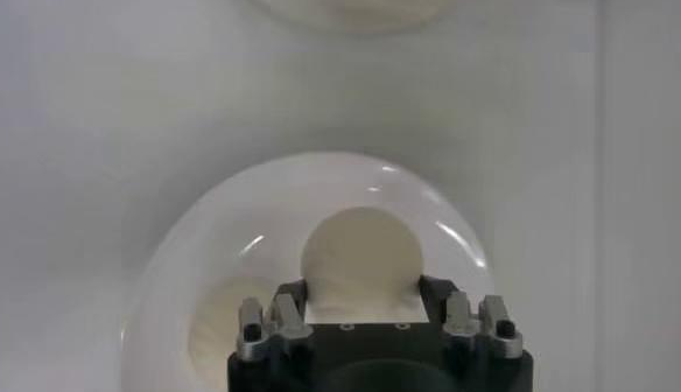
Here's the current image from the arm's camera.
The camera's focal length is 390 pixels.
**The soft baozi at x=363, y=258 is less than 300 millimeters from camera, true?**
Yep

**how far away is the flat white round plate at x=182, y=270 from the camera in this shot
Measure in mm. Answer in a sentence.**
Along the camera's viewing axis, the flat white round plate at x=182, y=270 is 289 millimeters out.

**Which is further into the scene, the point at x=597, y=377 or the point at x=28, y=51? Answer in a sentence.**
Out of the point at x=597, y=377 and the point at x=28, y=51, the one further from the camera is the point at x=597, y=377.

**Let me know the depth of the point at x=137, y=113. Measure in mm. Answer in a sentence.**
The estimated depth of the point at x=137, y=113 from the camera is 294 millimeters.

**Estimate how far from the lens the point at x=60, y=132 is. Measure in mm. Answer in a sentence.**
The point at x=60, y=132 lies at roughly 282 millimeters from the camera.

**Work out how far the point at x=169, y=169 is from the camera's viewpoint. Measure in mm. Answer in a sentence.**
The point at x=169, y=169 appears at a camera distance of 299 millimeters.

